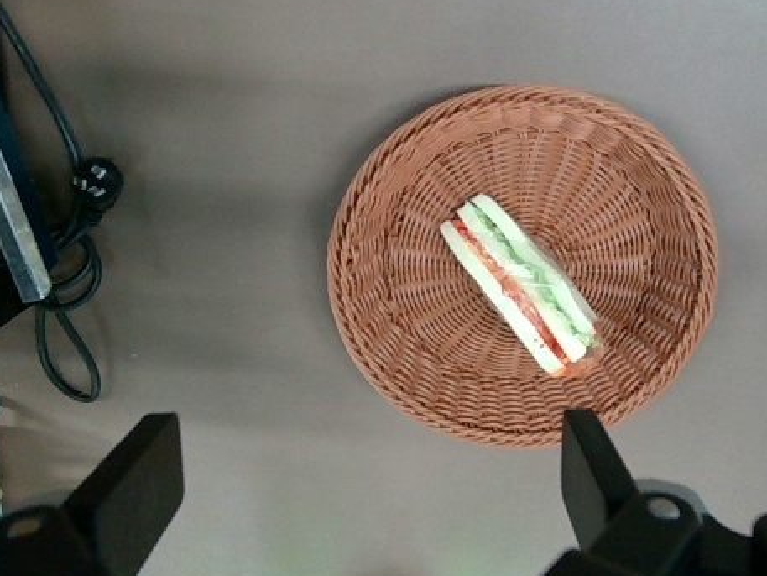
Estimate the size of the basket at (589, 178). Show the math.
Real size ≈ 28.9 cm
Opposite edges: (328, 266), (715, 266)
Apparent size = 715 − 328 = 387 px
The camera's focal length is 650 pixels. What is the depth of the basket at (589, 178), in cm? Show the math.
Distance from the camera = focal length × real size / apparent size = 650 × 28.9 / 387 = 48.5 cm
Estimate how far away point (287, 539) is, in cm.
63.9
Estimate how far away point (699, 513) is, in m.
0.11
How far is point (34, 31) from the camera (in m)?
0.49
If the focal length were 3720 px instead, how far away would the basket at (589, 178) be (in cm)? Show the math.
Distance from the camera = focal length × real size / apparent size = 3720 × 28.9 / 387 = 277.8 cm
